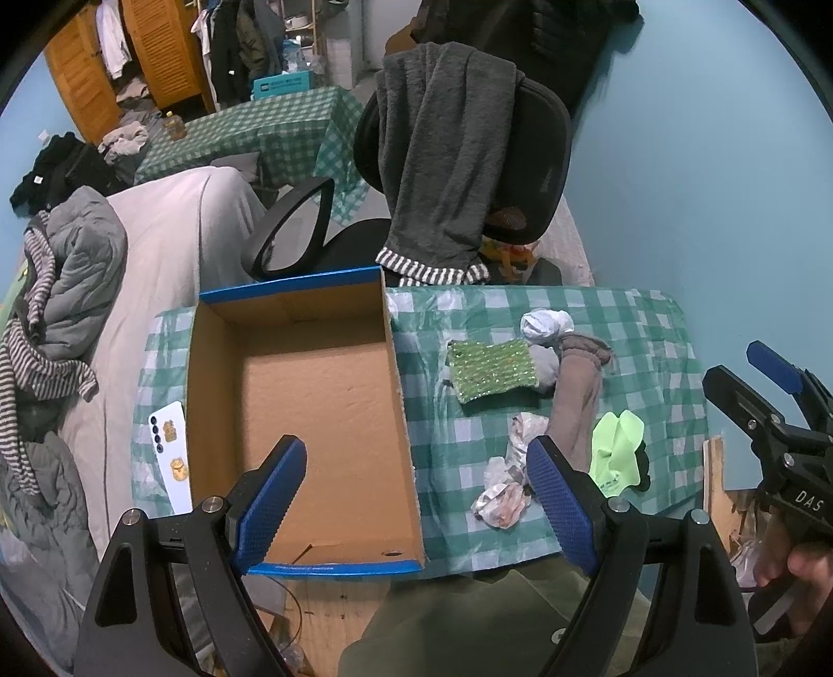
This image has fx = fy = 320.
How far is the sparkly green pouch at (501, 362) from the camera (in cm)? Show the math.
Real size ≈ 10.3 cm
Edges: (451, 373), (530, 356)
Size in pixels = √((530 − 451)² + (373 − 356)²) = 81 px
Distance from the camera = focal length × real size / size in pixels = 320 × 10.3 / 81 = 40.7 cm
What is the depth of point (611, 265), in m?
0.738
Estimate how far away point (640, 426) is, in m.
0.371
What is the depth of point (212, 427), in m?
0.314
